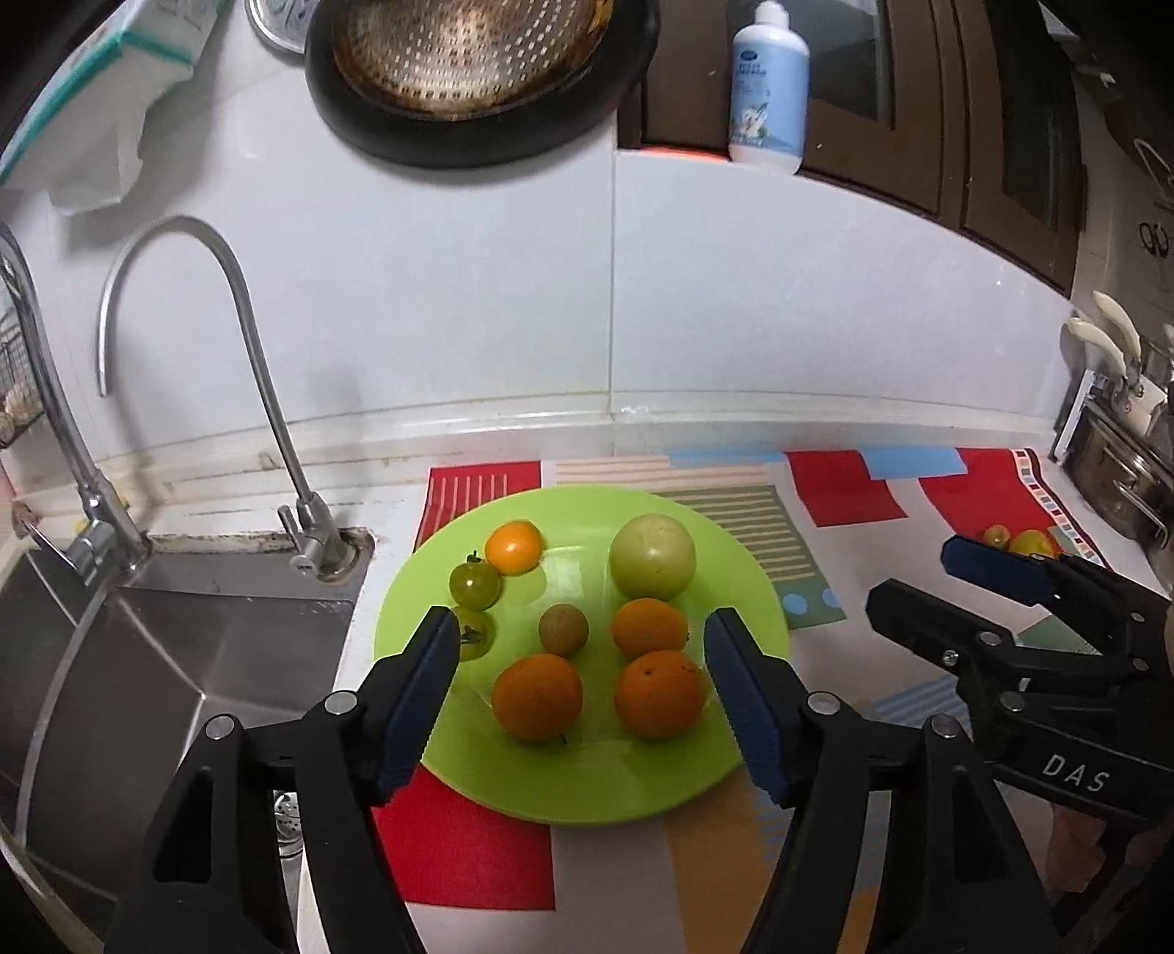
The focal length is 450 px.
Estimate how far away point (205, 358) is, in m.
0.279
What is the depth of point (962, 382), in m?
0.358
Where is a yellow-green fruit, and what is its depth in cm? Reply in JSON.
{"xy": [564, 627], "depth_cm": 21.8}
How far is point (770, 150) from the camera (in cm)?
23.9
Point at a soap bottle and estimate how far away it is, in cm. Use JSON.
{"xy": [756, 130], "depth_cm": 23.3}
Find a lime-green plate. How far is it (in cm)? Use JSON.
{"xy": [596, 776], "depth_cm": 17.0}
